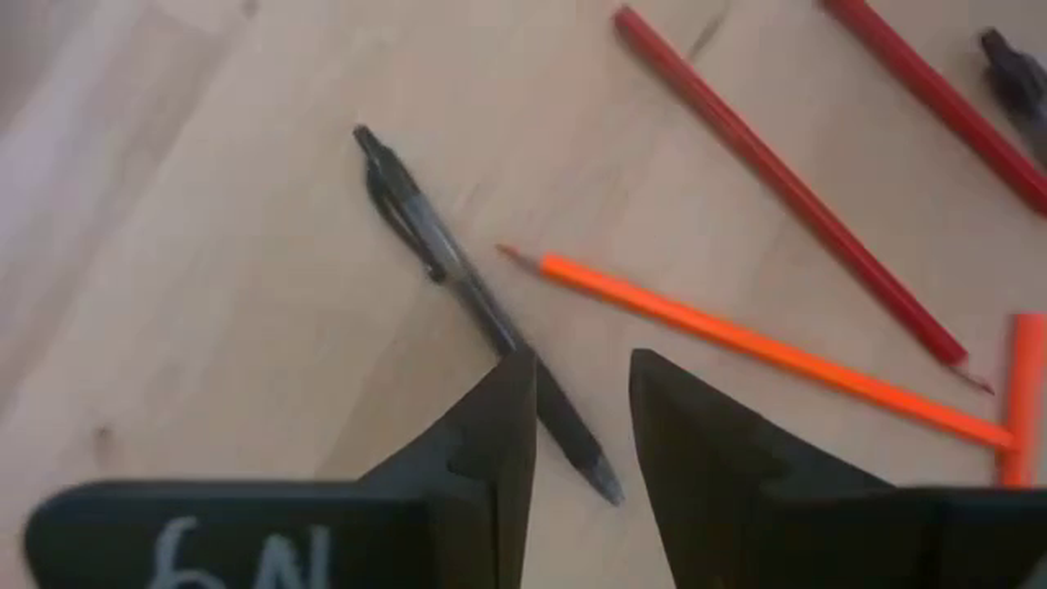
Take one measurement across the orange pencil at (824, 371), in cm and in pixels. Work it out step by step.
True size: about 17.9 cm
Opposite edges: (499, 245), (1012, 444)
Size in pixels = sqrt((1012 - 499)^2 + (444 - 245)^2) = 550 px
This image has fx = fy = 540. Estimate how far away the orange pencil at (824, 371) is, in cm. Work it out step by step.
Depth = focal length * true size / size in pixels = 540 * 17.9 / 550 = 17.6 cm
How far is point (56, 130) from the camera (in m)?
0.171
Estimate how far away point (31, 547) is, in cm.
3.6
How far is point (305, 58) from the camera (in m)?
0.175
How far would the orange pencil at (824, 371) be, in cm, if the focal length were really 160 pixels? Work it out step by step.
Depth = focal length * true size / size in pixels = 160 * 17.9 / 550 = 5.2 cm
